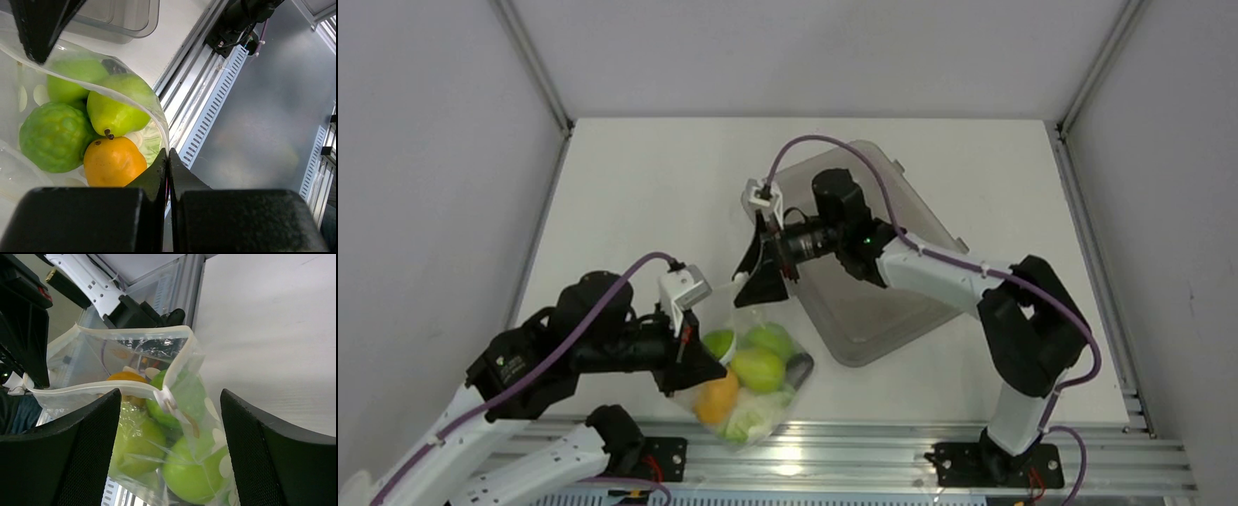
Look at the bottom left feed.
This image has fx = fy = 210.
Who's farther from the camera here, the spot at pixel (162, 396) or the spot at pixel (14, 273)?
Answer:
The spot at pixel (14, 273) lies farther out.
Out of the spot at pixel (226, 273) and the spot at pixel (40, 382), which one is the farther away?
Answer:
Farther: the spot at pixel (226, 273)
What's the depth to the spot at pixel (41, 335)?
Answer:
Around 210 mm.
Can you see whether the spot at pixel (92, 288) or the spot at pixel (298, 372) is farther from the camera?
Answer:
It's the spot at pixel (92, 288).
